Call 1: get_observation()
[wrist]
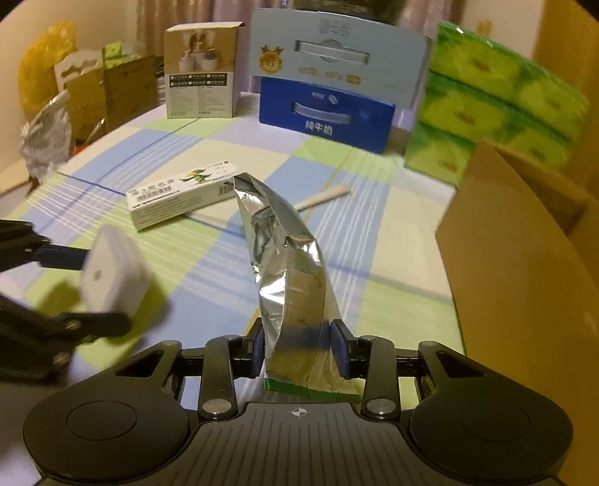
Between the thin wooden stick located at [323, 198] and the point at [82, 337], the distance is 26.9 cm.
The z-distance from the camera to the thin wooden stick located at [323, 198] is 31.1 cm.
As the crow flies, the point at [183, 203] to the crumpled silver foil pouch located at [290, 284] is 19.7 cm.
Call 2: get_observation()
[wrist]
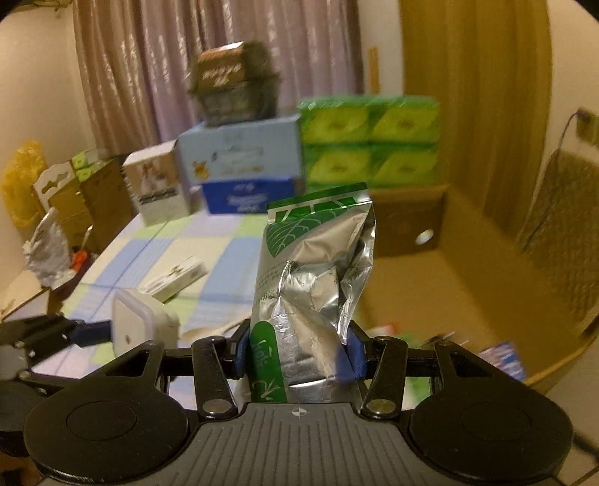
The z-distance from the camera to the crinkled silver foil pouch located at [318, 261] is 12.7 cm.
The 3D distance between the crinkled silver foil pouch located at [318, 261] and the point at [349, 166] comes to 43.2 cm.
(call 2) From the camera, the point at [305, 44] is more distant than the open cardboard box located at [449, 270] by 70.3 cm.
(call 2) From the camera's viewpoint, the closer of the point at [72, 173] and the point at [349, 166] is the point at [349, 166].
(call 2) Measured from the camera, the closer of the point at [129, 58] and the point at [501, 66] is the point at [501, 66].
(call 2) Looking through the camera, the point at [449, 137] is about 62.5 cm away.
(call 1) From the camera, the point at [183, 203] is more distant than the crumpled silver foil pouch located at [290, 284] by 14.8 cm.
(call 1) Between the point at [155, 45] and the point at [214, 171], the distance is 176.5 cm.
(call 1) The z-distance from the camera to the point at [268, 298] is 11.1 cm.
